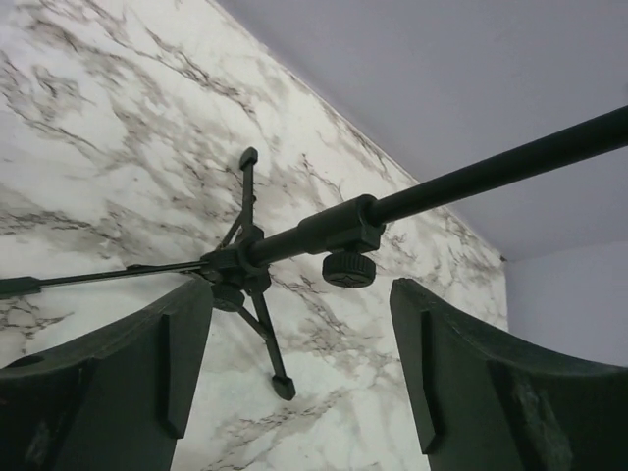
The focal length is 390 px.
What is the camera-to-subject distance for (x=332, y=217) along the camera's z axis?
0.560 ft

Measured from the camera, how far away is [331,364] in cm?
33.7

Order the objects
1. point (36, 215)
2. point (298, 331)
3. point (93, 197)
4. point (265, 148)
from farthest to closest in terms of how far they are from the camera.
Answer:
point (265, 148) > point (298, 331) > point (93, 197) > point (36, 215)

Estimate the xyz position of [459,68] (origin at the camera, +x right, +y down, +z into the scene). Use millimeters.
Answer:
(139, -164, 370)

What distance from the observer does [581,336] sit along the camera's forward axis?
573 mm

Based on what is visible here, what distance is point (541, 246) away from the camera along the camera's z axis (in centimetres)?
64.0

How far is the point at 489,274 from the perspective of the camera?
61.6 centimetres

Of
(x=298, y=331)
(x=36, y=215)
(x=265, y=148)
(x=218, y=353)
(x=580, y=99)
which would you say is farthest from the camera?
(x=580, y=99)

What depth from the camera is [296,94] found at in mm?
390

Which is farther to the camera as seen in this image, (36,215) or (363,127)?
(363,127)

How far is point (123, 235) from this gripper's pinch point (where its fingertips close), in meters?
0.149

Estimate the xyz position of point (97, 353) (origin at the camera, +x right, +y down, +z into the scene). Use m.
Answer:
(-0.045, 0.024, 0.078)

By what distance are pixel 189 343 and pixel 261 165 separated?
0.767ft

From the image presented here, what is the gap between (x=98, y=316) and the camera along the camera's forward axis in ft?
0.727

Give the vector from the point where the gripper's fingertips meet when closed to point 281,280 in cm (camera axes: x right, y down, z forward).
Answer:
(-2.3, 1.6, 17.2)

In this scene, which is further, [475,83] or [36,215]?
[475,83]

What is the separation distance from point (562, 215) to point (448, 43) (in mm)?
342

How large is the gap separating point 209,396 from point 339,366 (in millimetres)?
127

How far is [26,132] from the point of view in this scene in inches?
8.55

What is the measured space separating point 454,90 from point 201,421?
376mm

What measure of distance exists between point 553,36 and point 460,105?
0.101 meters

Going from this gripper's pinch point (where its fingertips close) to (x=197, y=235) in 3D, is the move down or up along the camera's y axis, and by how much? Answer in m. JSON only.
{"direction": "up", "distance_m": 0.021}

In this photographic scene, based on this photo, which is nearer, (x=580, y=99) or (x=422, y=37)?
(x=422, y=37)

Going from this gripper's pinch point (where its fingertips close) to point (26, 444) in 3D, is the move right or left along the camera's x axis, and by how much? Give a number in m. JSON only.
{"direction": "left", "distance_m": 0.037}

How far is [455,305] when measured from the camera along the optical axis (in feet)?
1.698

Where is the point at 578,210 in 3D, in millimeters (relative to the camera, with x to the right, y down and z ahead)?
(369, -38, 536)

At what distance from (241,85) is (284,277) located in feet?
0.569
